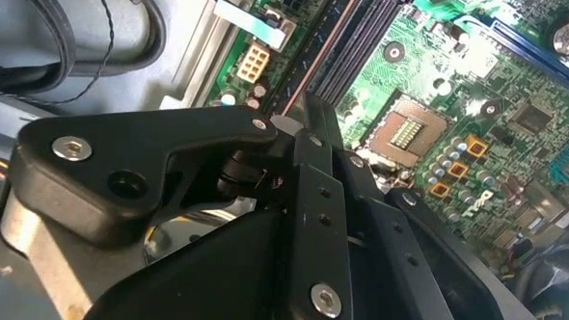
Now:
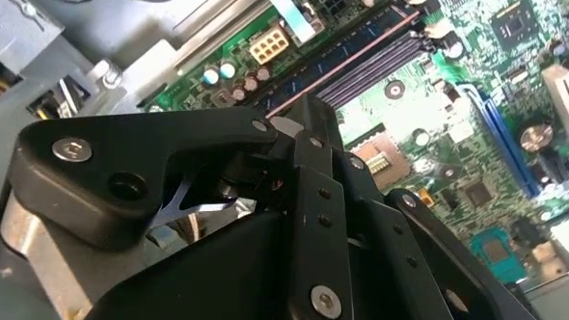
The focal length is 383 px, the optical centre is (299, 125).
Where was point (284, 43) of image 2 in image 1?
[265, 55]
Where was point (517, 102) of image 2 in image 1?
[532, 10]
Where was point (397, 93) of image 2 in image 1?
[398, 54]
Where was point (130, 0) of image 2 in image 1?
[126, 73]
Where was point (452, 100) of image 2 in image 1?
[457, 38]
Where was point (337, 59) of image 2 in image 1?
[315, 50]
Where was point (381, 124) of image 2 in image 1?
[396, 90]
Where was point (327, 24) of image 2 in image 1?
[299, 20]
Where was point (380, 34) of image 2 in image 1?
[343, 9]
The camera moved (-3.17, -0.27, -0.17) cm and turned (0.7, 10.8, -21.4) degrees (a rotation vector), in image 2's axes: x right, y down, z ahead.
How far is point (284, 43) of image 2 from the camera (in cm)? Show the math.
Same point in image 1: (265, 55)
Lens distortion: small
Corrected for the turn = (265, 55) rotated by (-0.7, -10.8, 21.4) degrees = (220, 36)
Shift in x = 220 - 284 = -64 px
Pixels from centre = 220 - 299 = -79 px
Depth = (focal length · move right - pixels from centre · move ahead) / shift = (383 · (-3.17) - (-79) · (-0.17)) / (-64) = (-1214.11 - 13.43) / (-64) = -1227.54 / (-64) = 19.2 cm
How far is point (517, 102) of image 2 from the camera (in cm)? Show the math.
Same point in image 1: (532, 10)
Lens distortion: small
Corrected for the turn = (532, 10) rotated by (-0.7, -10.8, 21.4) degrees = (465, 97)
Shift in x = 465 - 517 = -52 px
Pixels from centre = 465 - 299 = 166 px
Depth = (focal length · move right - pixels from centre · move ahead) / shift = (383 · (-3.17) - 166 · (-0.17)) / (-52) = (-1214.11 - (-28.22)) / (-52) = -1185.89 / (-52) = 22.8 cm
